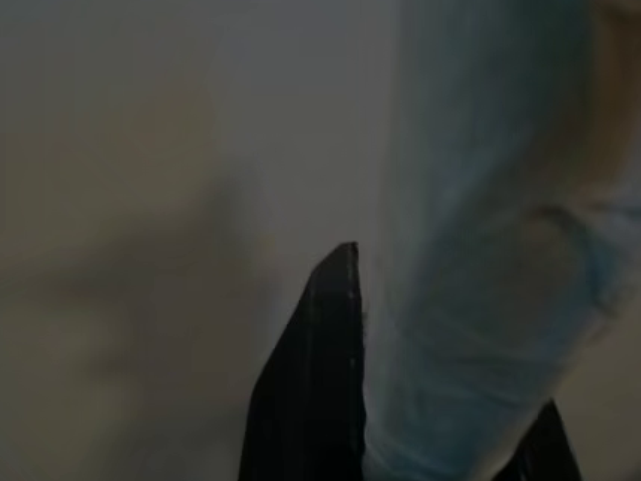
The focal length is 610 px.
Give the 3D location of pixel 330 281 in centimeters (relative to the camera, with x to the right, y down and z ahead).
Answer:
(0.1, 0.6, 8.7)

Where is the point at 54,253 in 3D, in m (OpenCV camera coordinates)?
(-0.121, 0.005, 0.283)

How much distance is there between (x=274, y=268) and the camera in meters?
0.31

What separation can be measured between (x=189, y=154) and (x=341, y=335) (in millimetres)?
207

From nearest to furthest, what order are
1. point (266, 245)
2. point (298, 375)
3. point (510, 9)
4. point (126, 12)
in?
point (510, 9) → point (298, 375) → point (126, 12) → point (266, 245)

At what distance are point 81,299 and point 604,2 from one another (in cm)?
29.3

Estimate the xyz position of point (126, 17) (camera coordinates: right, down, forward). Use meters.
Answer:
(-0.073, -0.084, 0.229)

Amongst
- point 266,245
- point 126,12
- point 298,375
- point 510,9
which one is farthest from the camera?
point 266,245

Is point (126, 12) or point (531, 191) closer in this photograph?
point (531, 191)

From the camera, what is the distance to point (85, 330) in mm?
314

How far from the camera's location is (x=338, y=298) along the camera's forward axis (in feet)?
0.27

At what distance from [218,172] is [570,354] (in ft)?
0.76

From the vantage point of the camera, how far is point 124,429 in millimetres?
366

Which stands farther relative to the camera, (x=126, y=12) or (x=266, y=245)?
(x=266, y=245)

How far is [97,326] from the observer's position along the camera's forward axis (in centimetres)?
31.3

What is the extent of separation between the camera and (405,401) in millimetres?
64

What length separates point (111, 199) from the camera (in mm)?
273

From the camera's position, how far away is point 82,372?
0.33 metres

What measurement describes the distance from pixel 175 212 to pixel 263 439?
22.5 centimetres

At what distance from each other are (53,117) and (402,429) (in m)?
0.23

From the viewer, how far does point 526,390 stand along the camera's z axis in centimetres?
6.3

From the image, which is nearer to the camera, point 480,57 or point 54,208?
point 480,57
